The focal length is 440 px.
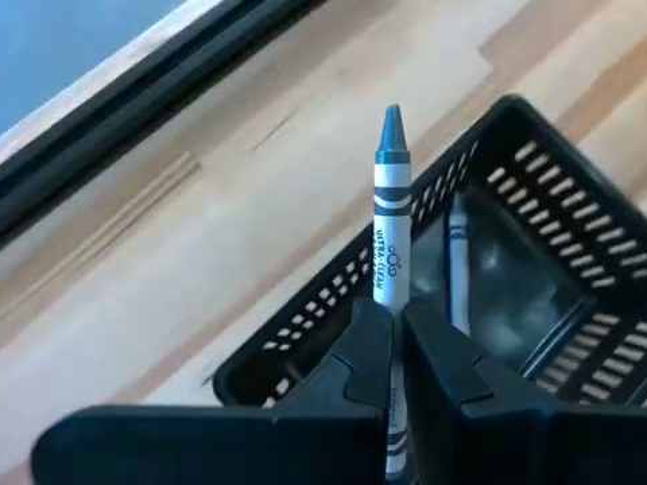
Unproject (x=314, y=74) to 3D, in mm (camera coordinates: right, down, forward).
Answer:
(-4, -84, 219)

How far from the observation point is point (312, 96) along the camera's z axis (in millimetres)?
217

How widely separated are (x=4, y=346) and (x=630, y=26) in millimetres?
347

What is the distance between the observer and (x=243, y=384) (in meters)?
0.15

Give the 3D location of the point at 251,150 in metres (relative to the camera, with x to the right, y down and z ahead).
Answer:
(-0.034, -0.045, 0.214)

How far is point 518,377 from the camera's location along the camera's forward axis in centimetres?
6.3

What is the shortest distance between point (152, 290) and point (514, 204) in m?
0.17

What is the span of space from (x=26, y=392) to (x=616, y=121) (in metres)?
0.31

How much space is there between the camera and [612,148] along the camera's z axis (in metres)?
0.21

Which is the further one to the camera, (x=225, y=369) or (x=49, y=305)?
(x=49, y=305)

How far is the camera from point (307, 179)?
21.2 cm

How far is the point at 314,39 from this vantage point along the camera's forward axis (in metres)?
0.22

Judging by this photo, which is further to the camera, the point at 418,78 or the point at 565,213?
the point at 418,78

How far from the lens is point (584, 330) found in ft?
0.62

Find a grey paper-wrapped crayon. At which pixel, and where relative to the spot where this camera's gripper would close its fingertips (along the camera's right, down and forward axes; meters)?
(388, 202), offset (-0.004, -0.029, -0.015)

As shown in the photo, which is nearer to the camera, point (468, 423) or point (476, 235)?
point (468, 423)

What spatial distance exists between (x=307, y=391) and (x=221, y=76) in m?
0.19

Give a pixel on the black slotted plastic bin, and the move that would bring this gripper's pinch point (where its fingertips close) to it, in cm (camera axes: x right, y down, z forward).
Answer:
(596, 270), offset (10.3, -0.8, 7.7)

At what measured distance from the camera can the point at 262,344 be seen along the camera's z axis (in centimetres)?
15.1
